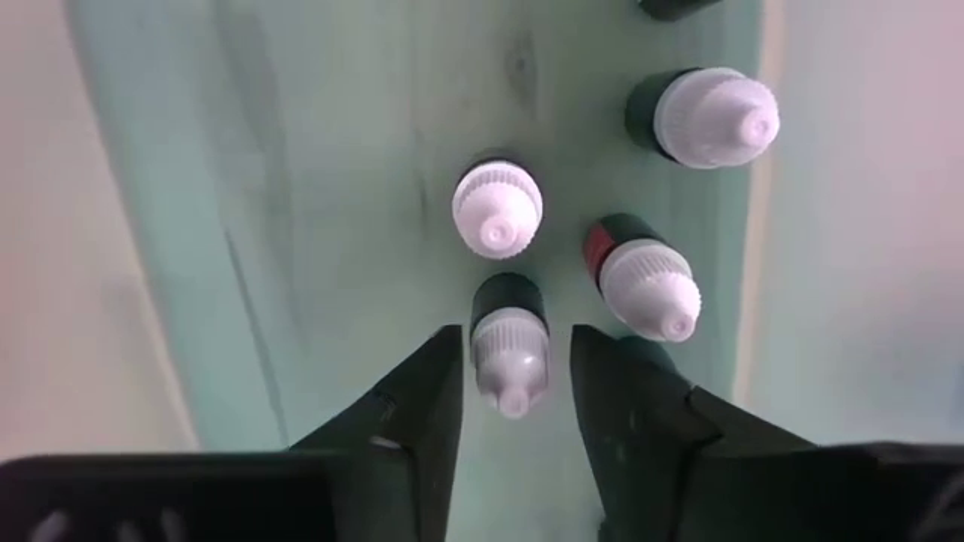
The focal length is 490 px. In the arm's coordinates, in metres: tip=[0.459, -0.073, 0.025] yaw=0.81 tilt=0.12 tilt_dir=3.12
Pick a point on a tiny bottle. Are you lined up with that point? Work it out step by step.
Tiny bottle: at (509, 330)
Going straight down, the gripper lands at: (526, 351)
Gap right in the image ≈ -0.003 m
Gap up in the image ≈ 0.009 m
Image right, in the arm's axes = (cos(yaw), sin(yaw)) = (cos(0.81), sin(0.81)) = (0.689, 0.724)
Image up, in the arm's axes = (-sin(yaw), cos(yaw)) = (-0.724, 0.689)
Move = gap right · image right + gap up · image up = -0.003 · (0.689, 0.724) + 0.009 · (-0.724, 0.689) = (-0.009, 0.004) m
Goal = tip + move = (0.459, -0.073) + (-0.009, 0.004) = (0.450, -0.069) m
Distance to move = √((-0.009)² + 0.004²) = 0.010 m
Lined up (within 0.02 m)? 0.010 < 0.02, so yes
